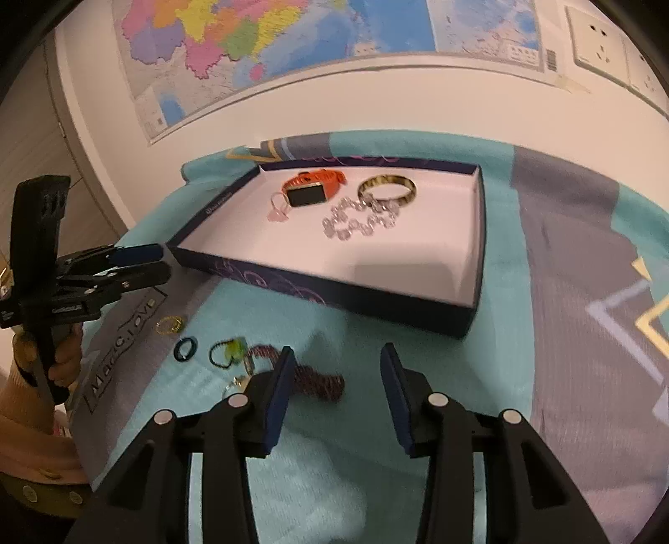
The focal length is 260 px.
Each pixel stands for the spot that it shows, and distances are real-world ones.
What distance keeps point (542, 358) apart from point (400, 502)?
115 mm

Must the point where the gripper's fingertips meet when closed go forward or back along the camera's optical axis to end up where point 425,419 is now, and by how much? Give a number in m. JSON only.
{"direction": "back", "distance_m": 0.059}

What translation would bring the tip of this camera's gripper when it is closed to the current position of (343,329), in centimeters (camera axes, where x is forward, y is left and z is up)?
(3.2, -0.4, 1.1)

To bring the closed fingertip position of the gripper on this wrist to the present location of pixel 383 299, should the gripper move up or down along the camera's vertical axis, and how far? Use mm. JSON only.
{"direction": "up", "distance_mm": 31}

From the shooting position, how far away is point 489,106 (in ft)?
0.677

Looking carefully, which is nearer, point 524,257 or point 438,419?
point 438,419

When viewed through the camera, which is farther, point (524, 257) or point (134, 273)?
point (524, 257)

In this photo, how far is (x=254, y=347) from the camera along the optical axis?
0.164 meters

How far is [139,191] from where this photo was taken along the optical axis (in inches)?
30.90

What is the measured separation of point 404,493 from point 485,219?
0.583 ft

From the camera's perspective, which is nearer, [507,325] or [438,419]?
[438,419]

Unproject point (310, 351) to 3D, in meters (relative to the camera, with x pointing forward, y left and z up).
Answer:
(0.155, 0.016, -0.039)

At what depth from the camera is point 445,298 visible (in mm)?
159

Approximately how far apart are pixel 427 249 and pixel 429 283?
0.117 feet

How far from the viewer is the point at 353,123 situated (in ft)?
1.016

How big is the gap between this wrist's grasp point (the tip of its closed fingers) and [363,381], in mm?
22

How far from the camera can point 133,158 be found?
62.8 centimetres

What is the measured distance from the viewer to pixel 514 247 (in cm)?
17.3

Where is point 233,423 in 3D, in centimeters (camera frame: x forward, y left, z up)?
(6.5, 3.1, -4.0)

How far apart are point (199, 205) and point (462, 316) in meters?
0.407

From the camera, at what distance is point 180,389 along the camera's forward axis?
153 mm

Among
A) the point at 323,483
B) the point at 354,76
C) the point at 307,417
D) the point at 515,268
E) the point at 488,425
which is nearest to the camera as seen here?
the point at 488,425

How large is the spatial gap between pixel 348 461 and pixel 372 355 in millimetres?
63

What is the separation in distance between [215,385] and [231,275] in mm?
97

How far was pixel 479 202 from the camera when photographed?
7.43 inches

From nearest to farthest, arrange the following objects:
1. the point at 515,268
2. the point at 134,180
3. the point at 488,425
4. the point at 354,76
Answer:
1. the point at 488,425
2. the point at 515,268
3. the point at 354,76
4. the point at 134,180

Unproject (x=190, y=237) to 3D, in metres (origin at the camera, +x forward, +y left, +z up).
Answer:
(0.261, 0.171, 0.060)
